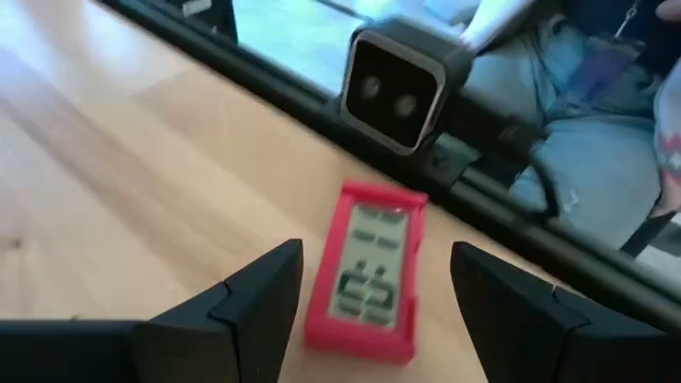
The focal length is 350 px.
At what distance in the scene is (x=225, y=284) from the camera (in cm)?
7.3

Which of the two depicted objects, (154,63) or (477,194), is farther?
(154,63)

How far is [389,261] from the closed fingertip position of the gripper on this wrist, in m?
0.015

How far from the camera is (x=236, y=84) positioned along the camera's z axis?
0.208 meters

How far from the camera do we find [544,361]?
6.4 centimetres

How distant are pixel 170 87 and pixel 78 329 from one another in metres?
0.192

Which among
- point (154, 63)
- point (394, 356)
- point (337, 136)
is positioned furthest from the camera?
point (154, 63)

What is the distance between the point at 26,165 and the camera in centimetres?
15.2

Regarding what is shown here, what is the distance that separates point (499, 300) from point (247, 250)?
9.2 centimetres

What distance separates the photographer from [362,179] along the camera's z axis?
6.43 inches

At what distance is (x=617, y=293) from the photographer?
13.5 cm

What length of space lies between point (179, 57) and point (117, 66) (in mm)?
35

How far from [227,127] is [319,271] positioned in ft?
0.332

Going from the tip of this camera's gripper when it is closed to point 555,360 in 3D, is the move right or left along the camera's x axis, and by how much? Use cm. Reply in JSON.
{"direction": "right", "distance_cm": 2.8}

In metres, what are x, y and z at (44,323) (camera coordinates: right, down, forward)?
(-0.031, 0.013, 0.035)

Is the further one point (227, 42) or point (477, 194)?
point (227, 42)

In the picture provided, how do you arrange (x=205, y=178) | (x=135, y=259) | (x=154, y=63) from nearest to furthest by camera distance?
(x=135, y=259) → (x=205, y=178) → (x=154, y=63)

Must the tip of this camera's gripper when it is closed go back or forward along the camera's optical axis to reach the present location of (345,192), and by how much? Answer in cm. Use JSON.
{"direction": "forward", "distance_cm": 2.9}

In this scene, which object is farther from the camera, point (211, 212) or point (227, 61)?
point (227, 61)

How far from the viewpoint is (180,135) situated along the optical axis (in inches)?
6.77

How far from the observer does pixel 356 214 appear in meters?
0.134

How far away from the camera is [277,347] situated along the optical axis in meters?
0.082

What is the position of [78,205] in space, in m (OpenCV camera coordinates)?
(-0.110, 0.004, 0.141)

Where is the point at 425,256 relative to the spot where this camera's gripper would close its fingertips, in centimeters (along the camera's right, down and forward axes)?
(2.3, 0.6, 3.0)

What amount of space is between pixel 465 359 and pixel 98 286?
13.0cm

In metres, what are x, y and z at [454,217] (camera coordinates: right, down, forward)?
(0.050, 0.010, 0.156)

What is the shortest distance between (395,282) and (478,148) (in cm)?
7.1
